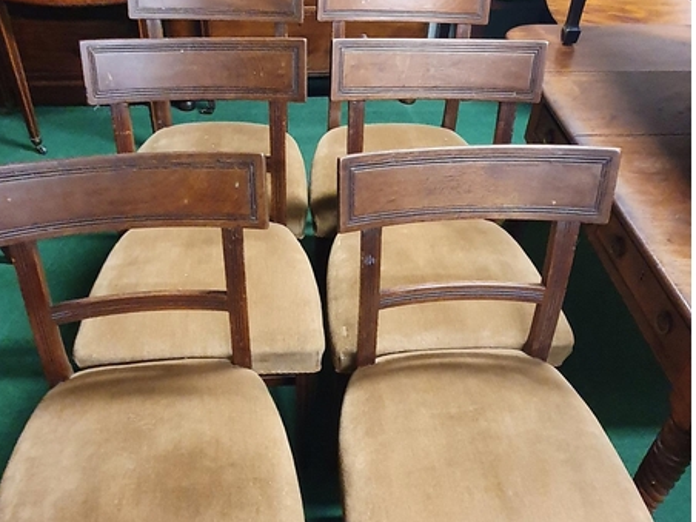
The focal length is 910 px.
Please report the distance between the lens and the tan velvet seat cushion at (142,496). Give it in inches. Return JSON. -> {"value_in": 53.0}
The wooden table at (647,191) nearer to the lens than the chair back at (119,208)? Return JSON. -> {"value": false}
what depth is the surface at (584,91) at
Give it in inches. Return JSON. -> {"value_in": 75.6}
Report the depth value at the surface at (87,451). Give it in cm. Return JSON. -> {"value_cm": 140.7}
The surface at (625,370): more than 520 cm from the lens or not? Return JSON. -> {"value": false}
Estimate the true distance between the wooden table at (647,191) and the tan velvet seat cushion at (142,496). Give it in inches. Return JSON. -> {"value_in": 39.6}
